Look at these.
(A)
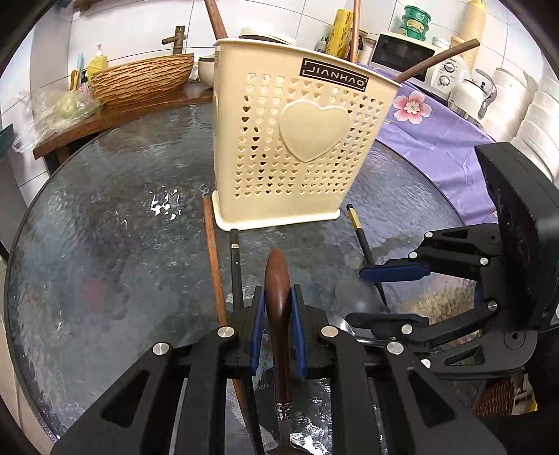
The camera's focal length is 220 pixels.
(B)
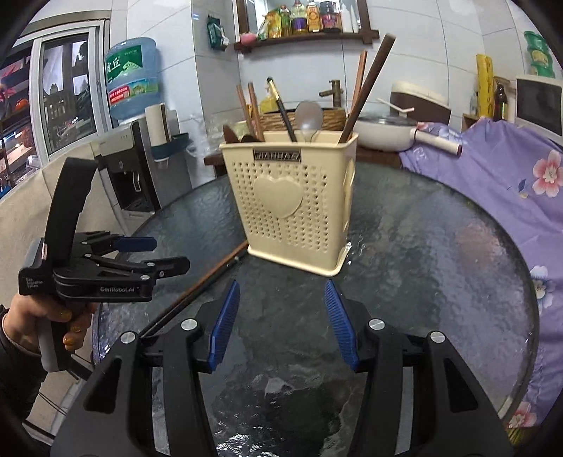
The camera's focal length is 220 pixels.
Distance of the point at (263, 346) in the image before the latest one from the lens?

13.1 centimeters.

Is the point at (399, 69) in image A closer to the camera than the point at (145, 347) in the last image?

No.

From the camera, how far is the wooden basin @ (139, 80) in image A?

39.0 centimeters.

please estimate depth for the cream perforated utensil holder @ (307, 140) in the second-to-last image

14.2 centimeters.

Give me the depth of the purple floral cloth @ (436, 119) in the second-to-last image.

54.0 centimeters.

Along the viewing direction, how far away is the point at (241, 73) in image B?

102.0 centimeters.

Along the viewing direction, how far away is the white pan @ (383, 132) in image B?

62.7 centimeters.

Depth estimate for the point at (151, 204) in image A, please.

19.9 centimeters.

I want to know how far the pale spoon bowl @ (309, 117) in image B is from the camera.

22.0 centimeters.

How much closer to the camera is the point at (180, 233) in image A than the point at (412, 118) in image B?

47.3 centimeters.

